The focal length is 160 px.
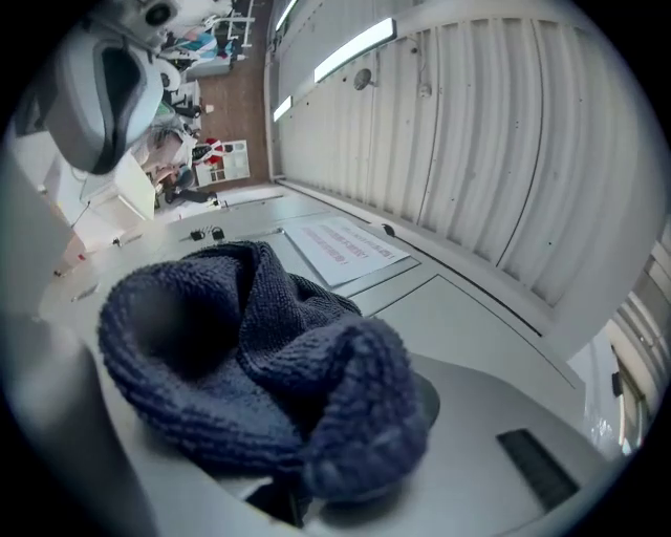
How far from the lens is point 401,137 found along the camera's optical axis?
3.836 ft

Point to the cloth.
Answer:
(252, 357)

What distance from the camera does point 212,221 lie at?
1.280ft

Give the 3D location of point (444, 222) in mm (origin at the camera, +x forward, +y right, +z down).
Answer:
(1127, 883, -343)

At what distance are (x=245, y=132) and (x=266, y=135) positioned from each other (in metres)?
0.604

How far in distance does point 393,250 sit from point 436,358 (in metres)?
0.185

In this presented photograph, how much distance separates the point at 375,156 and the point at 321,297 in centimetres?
187.6

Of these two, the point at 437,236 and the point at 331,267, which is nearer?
the point at 331,267

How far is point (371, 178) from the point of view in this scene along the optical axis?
1.666 meters

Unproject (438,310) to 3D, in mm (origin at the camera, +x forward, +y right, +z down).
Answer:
(159, 118, 53)

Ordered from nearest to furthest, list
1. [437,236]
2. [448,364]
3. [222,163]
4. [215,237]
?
[448,364] < [215,237] < [437,236] < [222,163]

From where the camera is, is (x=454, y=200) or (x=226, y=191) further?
(x=226, y=191)

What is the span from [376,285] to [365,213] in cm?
157.2

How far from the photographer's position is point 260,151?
12.481 ft

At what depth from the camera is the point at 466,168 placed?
835 millimetres

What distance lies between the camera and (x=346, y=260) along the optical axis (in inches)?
9.25

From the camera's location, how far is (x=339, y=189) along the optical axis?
2.263m

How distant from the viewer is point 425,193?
1.191 m
